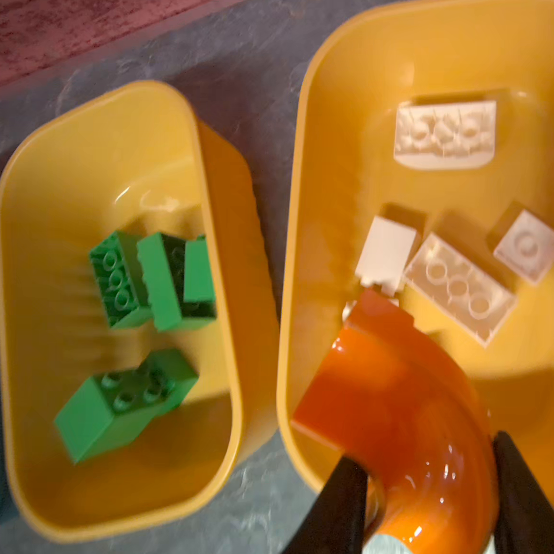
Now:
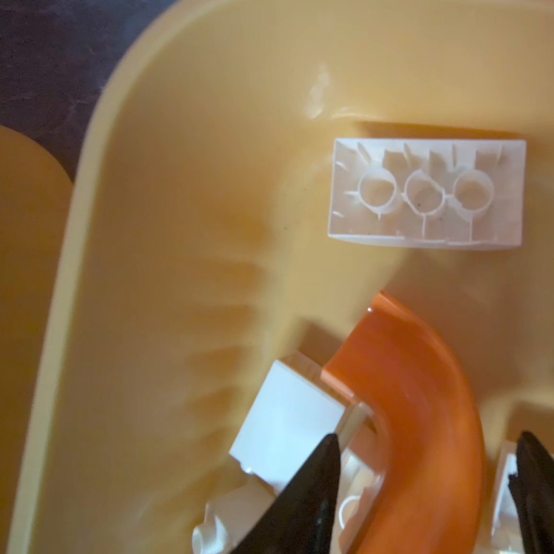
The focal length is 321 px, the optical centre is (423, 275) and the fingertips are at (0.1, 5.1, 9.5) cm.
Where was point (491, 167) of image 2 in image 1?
[478, 118]
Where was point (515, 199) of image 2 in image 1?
[491, 133]
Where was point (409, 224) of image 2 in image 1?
[437, 149]
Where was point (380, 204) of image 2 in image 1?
[420, 142]
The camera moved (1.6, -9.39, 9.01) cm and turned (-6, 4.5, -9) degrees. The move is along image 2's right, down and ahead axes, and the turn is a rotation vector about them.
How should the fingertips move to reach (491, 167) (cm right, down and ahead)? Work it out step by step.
In image 1: (478, 118)
Lens distortion: small, but non-square pixels can throw off triangulation
Depth ≈ 10.9 cm
Right of the camera ≈ 2.3 cm
Down from the camera ≈ -3.4 cm
Offset = (right, down, depth) - fingertips = (2.3, -3.4, 10.9) - (0.1, 5.1, 9.5) = (2.2, -8.5, 1.4) cm
Is that point where the fingertips would close? no
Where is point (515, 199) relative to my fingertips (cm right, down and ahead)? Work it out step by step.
In image 1: (491, 133)
Lens distortion: small, but non-square pixels can throw off triangulation
Depth ≈ 10.6 cm
Right of the camera ≈ 3.1 cm
Down from the camera ≈ -2.3 cm
Offset = (right, down, depth) - fingertips = (3.1, -2.3, 10.6) - (0.1, 5.1, 9.5) = (3.0, -7.4, 1.1) cm
Is that point where the fingertips would close? no
